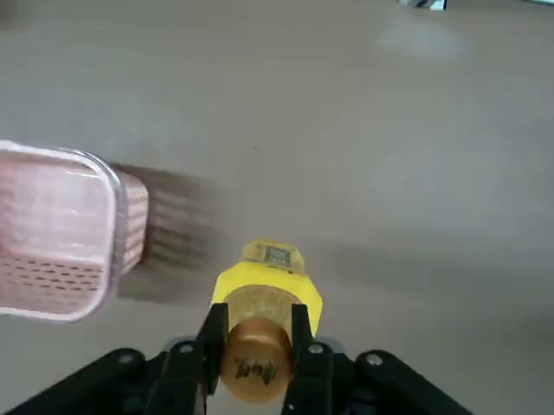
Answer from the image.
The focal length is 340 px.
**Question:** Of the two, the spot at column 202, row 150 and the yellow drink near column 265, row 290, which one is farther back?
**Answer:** the spot at column 202, row 150

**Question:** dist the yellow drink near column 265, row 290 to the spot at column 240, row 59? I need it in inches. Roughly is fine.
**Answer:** 18 inches

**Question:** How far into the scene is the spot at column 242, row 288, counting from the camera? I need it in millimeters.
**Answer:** 177 millimeters

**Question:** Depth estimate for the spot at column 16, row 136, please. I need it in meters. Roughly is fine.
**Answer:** 0.53 meters

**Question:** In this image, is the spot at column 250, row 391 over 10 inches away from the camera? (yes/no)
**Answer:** no

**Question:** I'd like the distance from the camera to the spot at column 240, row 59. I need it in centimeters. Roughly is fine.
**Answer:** 53 centimeters

